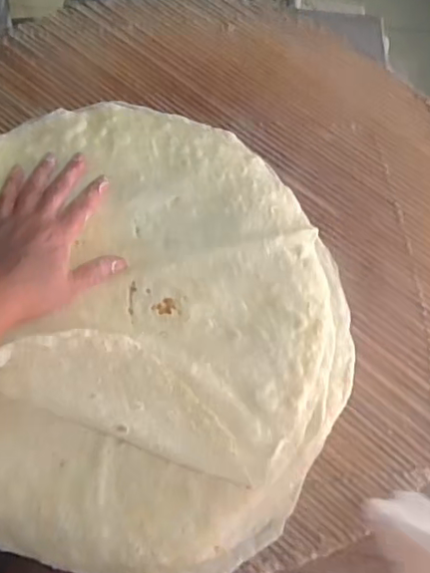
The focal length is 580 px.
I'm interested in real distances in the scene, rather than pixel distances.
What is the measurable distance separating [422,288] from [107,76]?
1.343 ft

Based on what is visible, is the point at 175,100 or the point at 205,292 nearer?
the point at 205,292

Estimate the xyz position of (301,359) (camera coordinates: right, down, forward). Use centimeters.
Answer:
(7.5, 6.3, 54.6)

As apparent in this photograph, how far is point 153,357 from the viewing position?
51.2 cm

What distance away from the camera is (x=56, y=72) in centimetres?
63.7

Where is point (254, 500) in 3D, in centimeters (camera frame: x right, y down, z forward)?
(3.0, 17.6, 51.4)

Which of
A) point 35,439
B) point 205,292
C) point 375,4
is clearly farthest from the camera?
point 375,4

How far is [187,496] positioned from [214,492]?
0.023m

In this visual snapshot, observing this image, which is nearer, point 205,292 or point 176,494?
point 176,494

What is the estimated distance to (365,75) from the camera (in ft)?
2.264

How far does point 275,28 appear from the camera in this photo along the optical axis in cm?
68.9

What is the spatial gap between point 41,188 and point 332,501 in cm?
38.3

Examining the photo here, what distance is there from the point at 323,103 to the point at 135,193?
0.254 meters

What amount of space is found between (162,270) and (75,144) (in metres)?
0.160

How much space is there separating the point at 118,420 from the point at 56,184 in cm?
22.5

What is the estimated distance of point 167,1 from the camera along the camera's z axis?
2.289 feet

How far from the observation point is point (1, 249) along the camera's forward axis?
0.487m

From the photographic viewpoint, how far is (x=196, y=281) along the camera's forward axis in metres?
0.554

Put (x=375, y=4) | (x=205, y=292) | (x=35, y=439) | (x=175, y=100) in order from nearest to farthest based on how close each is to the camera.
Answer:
(x=35, y=439)
(x=205, y=292)
(x=175, y=100)
(x=375, y=4)

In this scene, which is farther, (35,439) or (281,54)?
(281,54)

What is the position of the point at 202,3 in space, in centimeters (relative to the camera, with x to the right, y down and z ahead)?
(-1.6, -35.2, 69.9)

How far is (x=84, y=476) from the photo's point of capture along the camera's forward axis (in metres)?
0.486

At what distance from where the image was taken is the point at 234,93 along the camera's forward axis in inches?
26.02
